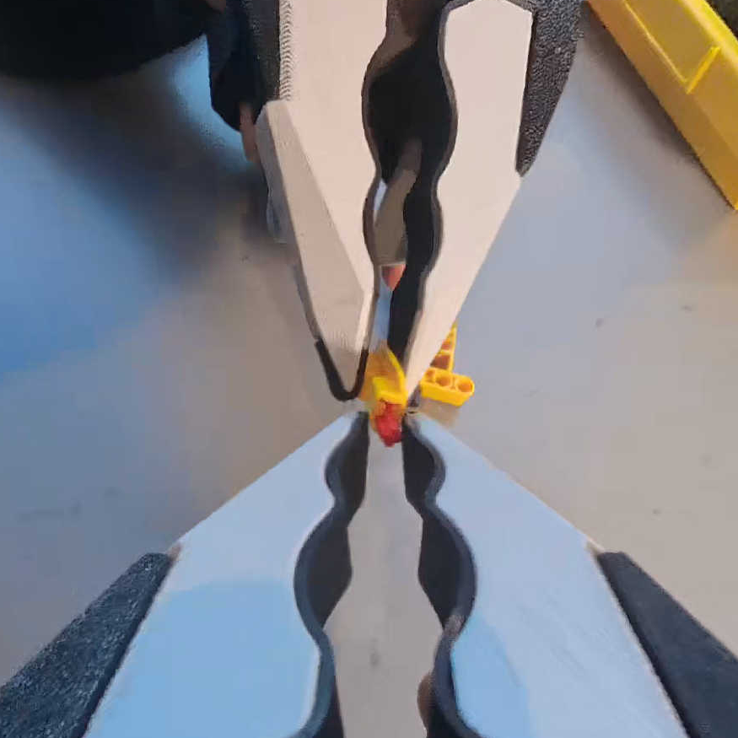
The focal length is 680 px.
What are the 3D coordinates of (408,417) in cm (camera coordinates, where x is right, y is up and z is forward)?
(0.8, -1.1, 13.5)

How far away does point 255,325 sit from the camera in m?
0.236

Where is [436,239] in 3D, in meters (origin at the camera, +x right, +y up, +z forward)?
(0.016, 0.028, 0.167)

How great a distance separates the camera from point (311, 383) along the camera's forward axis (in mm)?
227

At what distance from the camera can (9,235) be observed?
0.233m

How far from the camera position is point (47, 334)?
213 mm

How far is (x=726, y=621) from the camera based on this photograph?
0.209m

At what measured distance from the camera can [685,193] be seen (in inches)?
14.23

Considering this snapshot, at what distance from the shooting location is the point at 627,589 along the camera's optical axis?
0.084 meters

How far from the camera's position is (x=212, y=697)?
6.9 centimetres

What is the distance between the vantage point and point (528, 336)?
26.7 centimetres
